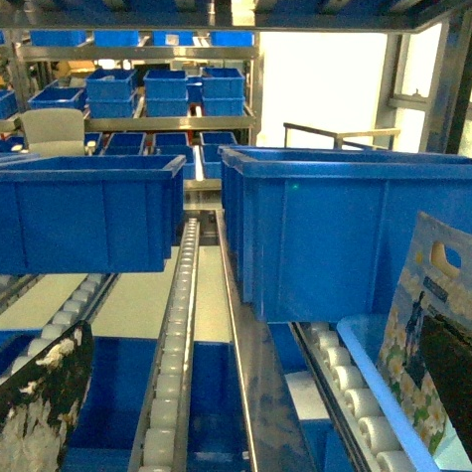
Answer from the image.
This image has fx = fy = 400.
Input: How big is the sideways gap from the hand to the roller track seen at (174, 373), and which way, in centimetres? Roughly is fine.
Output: 6 centimeters to the left
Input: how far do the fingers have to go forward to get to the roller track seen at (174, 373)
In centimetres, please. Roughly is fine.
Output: about 20 centimeters
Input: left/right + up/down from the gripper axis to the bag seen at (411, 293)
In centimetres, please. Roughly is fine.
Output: 14 centimeters to the right, then 13 centimeters down
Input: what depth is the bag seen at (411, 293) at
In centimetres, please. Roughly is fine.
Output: about 32 centimeters
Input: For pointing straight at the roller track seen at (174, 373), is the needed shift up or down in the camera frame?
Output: down
